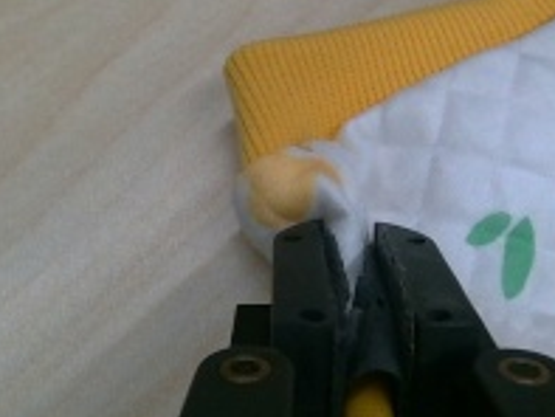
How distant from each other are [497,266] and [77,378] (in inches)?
3.01

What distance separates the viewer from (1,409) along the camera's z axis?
10.5cm

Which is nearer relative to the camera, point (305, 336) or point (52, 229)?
point (305, 336)

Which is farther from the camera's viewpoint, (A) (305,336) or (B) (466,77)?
(B) (466,77)

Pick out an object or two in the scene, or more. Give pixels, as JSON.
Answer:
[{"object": "ribbed orange collar band", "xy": [376, 63]}]

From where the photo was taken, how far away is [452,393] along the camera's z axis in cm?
7.4

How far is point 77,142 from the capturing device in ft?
0.412

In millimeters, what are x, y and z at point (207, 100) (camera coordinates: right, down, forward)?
(-15, -23, 131)

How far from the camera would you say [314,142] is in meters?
0.108

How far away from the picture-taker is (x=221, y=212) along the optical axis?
12.2cm

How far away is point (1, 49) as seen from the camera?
133mm

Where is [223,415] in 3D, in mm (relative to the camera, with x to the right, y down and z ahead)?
(-5, 21, 62)

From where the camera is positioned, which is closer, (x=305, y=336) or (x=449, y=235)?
(x=305, y=336)

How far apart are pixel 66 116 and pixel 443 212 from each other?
0.078 meters

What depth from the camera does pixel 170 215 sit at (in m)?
0.121

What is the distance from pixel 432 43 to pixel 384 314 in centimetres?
5.8

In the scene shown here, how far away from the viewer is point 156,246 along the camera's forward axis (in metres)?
0.118

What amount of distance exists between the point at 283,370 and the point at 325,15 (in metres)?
0.096
